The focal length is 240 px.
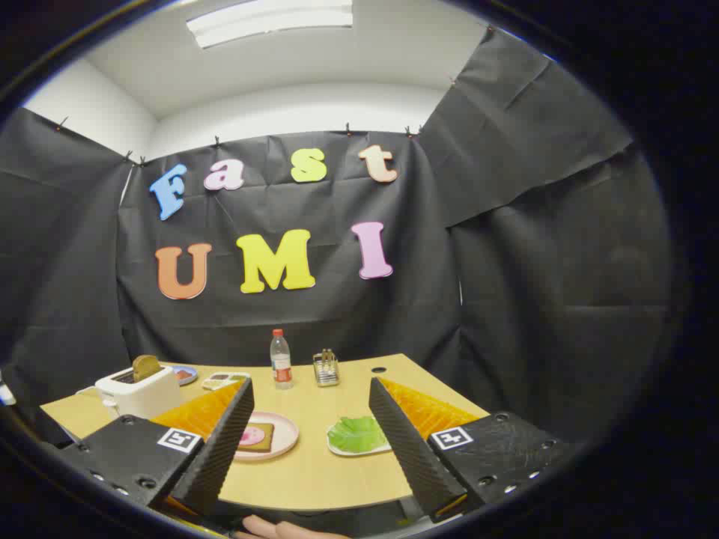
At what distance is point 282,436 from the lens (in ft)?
1.220

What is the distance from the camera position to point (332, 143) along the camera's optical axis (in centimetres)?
125.3

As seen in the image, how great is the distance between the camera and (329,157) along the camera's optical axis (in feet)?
4.046

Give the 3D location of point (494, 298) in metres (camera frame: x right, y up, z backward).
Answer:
(0.606, -0.138, -0.937)

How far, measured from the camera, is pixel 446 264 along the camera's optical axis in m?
1.197

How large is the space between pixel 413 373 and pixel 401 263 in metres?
0.648

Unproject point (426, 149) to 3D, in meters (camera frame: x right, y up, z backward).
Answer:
(0.445, 0.835, -1.264)

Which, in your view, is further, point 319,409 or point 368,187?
point 368,187

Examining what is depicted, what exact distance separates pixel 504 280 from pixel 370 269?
0.643m

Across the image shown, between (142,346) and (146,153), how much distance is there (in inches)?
62.62

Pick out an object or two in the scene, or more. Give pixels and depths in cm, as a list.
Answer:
- bread (257, 436): 33.9 cm

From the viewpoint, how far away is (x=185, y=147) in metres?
1.094

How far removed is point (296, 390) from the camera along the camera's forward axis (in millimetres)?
665

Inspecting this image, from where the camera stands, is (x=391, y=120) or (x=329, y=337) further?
(x=391, y=120)

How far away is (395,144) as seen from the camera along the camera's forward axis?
1.300 metres

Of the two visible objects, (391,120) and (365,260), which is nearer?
(365,260)

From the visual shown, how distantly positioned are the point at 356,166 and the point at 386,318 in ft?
3.128

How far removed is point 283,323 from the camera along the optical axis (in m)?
1.070
